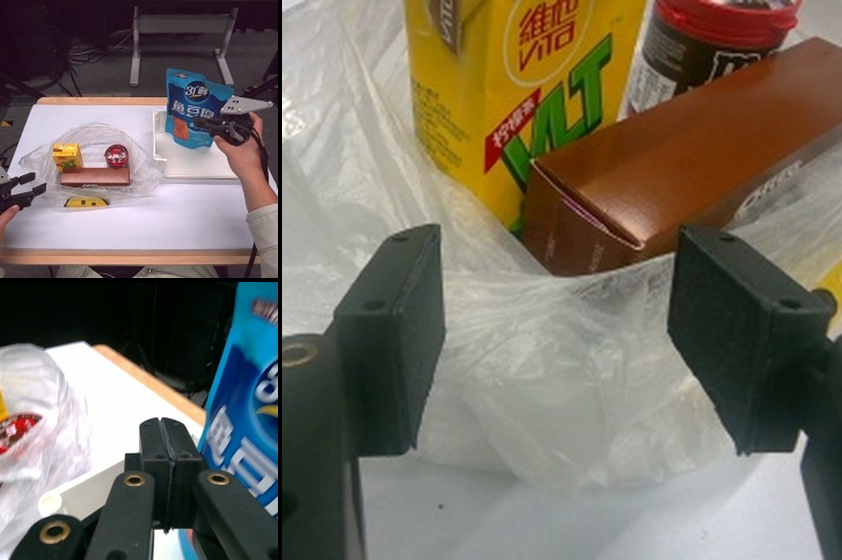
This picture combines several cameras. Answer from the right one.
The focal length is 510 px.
Q: how far away is the spot at (451, 232) from the camera in this shot
Give it in inches. A rough figure will do. Write numbers in words.
A: six inches
Q: which of the brown box at (712, 152) and the spot at (691, 232) does the camera see from farther away
A: the brown box at (712, 152)
Q: Report the point-to-point distance between the brown box at (712, 152) and the spot at (495, 420). Give it in inches. A rough figure will do. Write numbers in words.
A: five inches
Q: In three-dimensional space, how far apart are the spot at (747, 512) and the spot at (691, 232) (inches)? A rough figure will do. Write numbers in words.
A: four inches
Q: Distance of the spot at (661, 460) relative to the spot at (528, 526) (inches)? A rough figure will do. Write numbers in words.
A: two inches
Q: Tell me how far into the scene the spot at (633, 390) sits, measured from the camera. Give it in inches. A rough figure will do. Write numbers in words.
A: six inches
Q: Tell me how far it is between the spot at (451, 232) and the spot at (633, 390). Give it in inches. A rough figure will do. Write numbers in words.
A: three inches
Q: The spot at (528, 526) closer than 7.3 inches to the lens?
A: yep
